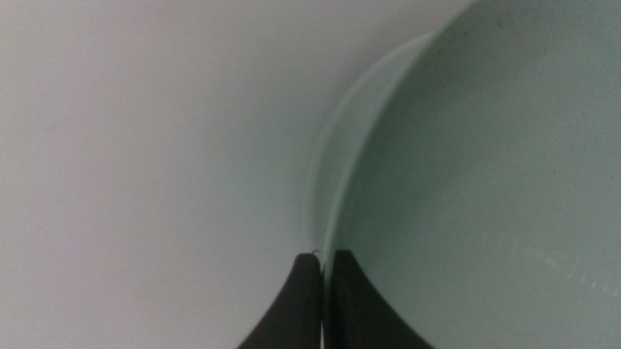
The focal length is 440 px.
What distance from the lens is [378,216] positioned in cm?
14.3

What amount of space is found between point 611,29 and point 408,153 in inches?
3.00

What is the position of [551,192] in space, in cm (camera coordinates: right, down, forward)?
(8.1, 0.6, 14.9)

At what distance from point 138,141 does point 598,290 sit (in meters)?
0.199

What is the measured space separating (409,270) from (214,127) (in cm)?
12.0

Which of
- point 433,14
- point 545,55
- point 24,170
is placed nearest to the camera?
point 545,55

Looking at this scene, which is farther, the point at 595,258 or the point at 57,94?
the point at 57,94

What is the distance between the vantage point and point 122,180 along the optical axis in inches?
8.03

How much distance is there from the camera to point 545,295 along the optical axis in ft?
0.508

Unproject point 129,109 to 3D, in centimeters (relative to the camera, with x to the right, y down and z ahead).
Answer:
(-8.5, -3.1, 20.7)

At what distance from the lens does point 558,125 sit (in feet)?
0.477

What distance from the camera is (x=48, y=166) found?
0.646ft

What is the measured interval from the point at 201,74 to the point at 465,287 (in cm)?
15.3

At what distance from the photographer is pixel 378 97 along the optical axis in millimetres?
233

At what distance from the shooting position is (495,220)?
147 millimetres

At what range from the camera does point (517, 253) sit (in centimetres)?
15.0

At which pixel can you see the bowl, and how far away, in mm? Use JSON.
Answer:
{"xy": [485, 174], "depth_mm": 145}

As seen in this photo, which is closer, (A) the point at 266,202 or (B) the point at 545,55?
(B) the point at 545,55
